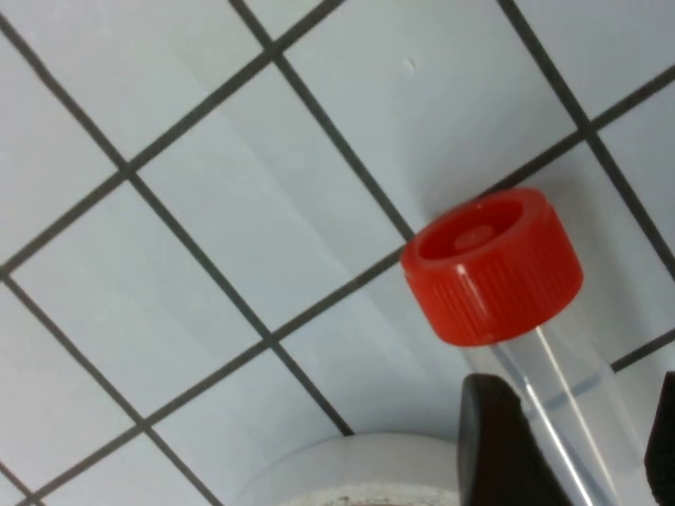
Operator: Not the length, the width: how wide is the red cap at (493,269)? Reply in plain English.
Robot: 0.028 m or so.
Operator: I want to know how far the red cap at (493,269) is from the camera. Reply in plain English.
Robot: The camera is 0.106 m from the red cap at (493,269).
